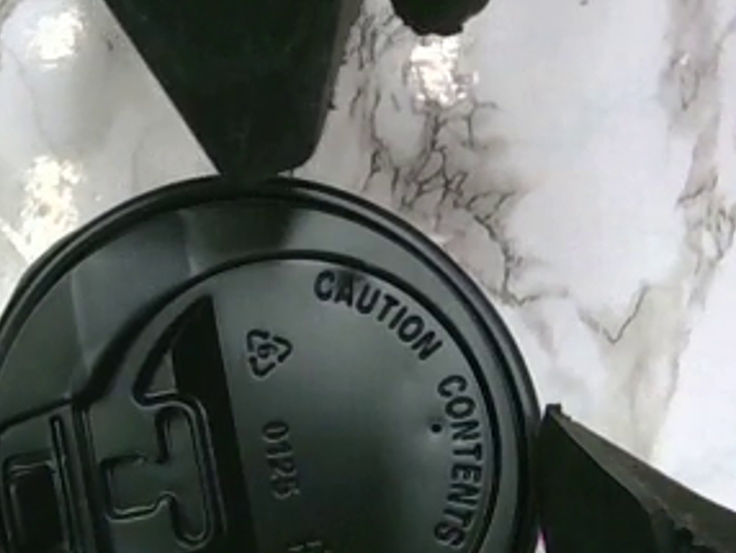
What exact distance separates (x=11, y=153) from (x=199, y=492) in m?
0.162

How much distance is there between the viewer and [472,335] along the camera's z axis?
15.1 centimetres

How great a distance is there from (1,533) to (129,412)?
0.025 m

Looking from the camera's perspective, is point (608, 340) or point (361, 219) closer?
point (361, 219)

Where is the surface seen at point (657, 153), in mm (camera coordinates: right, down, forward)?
(77, -33, 279)

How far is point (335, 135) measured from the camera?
10.87 inches

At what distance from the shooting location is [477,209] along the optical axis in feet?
0.901

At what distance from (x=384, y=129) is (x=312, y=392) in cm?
14.3

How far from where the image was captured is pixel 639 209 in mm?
276

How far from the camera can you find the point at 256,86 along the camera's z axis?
0.101 meters

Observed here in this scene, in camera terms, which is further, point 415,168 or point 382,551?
point 415,168

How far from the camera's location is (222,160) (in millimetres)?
109

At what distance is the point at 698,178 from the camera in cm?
27.8

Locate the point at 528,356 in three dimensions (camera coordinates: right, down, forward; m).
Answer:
(0.042, 0.021, 0.269)

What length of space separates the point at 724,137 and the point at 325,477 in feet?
0.596

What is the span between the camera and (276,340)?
0.482 ft

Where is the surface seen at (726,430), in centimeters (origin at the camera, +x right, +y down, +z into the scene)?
(9.3, 4.0, 26.9)

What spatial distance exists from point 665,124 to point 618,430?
83 millimetres

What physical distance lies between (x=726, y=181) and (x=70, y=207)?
0.579 ft

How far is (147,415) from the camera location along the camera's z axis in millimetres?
144

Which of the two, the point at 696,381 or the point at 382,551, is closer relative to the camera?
the point at 382,551
